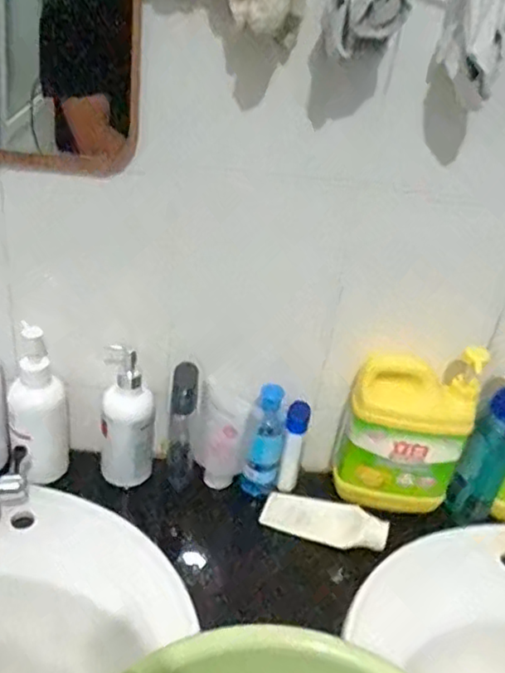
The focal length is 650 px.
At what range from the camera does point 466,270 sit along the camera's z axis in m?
0.77

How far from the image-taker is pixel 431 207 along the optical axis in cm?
72.5

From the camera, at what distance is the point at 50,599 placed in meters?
0.75

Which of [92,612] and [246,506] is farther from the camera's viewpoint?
[246,506]

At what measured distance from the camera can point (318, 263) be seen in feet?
2.55

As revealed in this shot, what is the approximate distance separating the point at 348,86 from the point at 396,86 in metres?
0.05

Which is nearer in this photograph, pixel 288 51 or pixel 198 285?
pixel 288 51

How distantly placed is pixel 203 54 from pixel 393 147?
217 mm

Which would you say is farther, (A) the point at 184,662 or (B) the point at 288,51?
(B) the point at 288,51

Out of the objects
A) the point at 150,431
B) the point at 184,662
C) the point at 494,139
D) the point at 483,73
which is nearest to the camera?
the point at 184,662

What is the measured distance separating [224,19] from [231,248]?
26.4 centimetres

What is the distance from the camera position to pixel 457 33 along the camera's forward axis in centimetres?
59.3

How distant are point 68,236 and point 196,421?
28.8 cm

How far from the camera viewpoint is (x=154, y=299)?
82.7 cm

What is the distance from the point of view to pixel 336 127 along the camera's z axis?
2.207 feet

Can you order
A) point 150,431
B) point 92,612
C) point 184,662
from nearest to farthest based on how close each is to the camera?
point 184,662 → point 92,612 → point 150,431

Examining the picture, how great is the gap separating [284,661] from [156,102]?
53.2 centimetres

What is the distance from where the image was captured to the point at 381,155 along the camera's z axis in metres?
0.69

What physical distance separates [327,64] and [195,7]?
134 millimetres

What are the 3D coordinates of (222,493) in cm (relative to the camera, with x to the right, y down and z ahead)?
(-4.2, 21.2, 87.7)

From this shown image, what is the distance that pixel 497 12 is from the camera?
1.812 feet

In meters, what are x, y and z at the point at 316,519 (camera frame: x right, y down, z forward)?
(0.081, 0.236, 0.843)

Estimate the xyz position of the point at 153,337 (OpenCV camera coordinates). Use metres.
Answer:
(-0.131, 0.001, 0.851)
